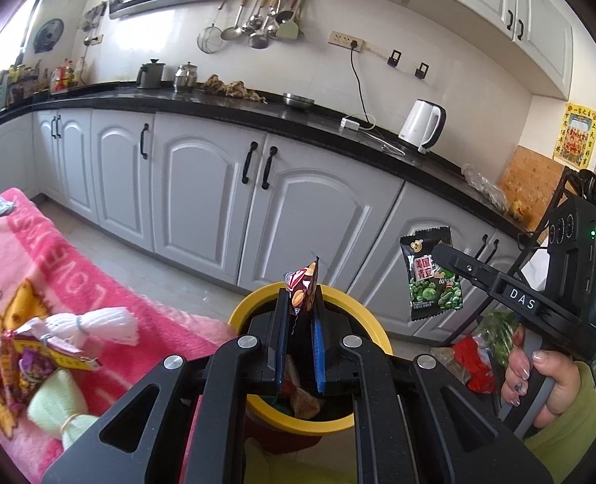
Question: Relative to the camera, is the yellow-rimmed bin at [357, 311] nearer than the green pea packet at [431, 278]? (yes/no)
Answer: No.

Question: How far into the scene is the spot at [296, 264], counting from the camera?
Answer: 80.6 cm.

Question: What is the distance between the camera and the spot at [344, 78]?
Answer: 90.3 cm.

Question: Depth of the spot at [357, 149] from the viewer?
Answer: 55.3 cm.

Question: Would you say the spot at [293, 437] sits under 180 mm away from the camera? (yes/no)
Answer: No.

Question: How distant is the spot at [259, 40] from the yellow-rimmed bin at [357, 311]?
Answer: 122.5 cm.

